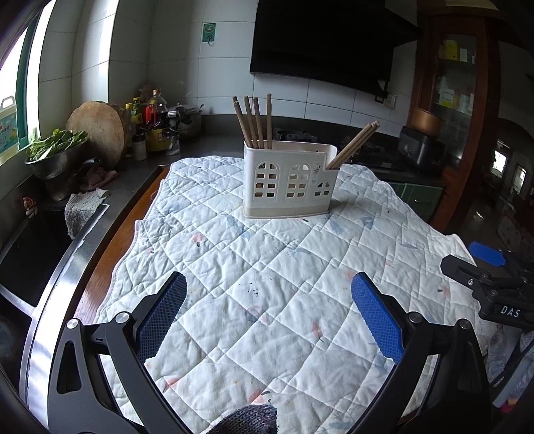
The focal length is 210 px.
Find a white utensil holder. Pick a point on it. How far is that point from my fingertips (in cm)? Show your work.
Where the fingertips would meet: pixel (268, 269), depth ≈ 13.1 cm
White utensil holder: pixel (288, 180), depth ≈ 37.6 cm
Ahead = object depth - fingertip depth = 37.6 - 13.1 = 24.5 cm
Right of the fingertips ≈ 3.5 cm
Down from the fingertips ≈ -10.1 cm
Distance = √(ahead² + right² + down²) = √(24.5² + 3.5² + (-10.1)²) = 26.7 cm
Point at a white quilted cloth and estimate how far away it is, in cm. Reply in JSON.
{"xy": [269, 324], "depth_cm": 22.8}
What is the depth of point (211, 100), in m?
1.027
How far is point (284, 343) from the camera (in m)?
0.207
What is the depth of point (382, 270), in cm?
31.4
